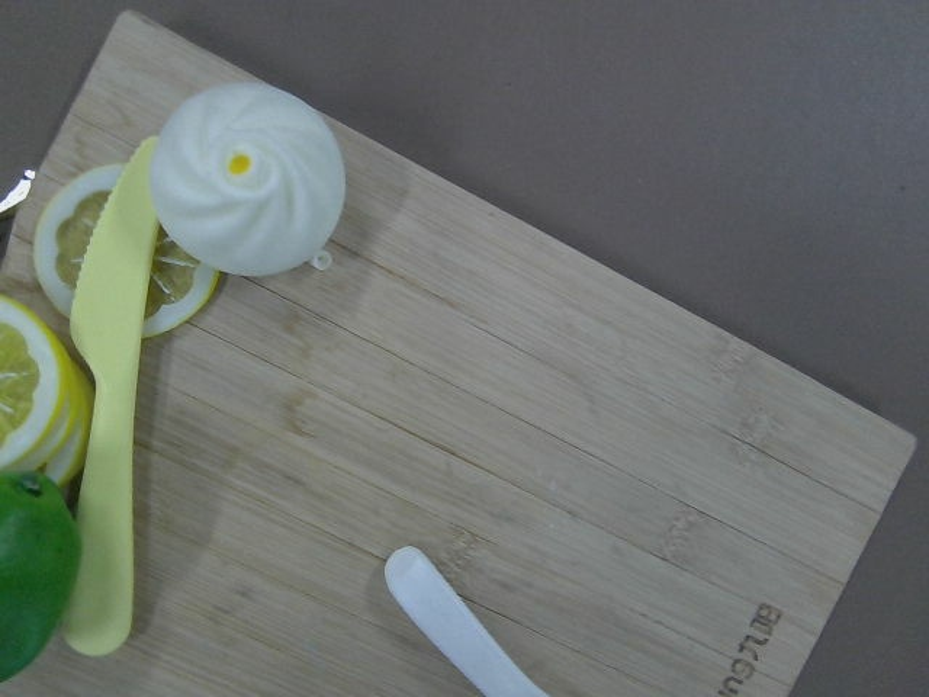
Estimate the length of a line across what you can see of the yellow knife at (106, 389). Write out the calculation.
Real size ≈ 15.8 cm
Edges: (89, 655), (121, 174)
Apparent size = sqrt((121 - 89)^2 + (655 - 174)^2) = 482 px
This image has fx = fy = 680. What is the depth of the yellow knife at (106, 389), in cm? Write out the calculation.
Depth = focal length * real size / apparent size = 680 * 15.8 / 482 = 22.3 cm
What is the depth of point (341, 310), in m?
0.233
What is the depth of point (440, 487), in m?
0.240
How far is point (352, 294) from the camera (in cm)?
23.3
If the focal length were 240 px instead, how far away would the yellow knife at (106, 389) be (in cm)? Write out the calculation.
Depth = focal length * real size / apparent size = 240 * 15.8 / 482 = 7.9 cm
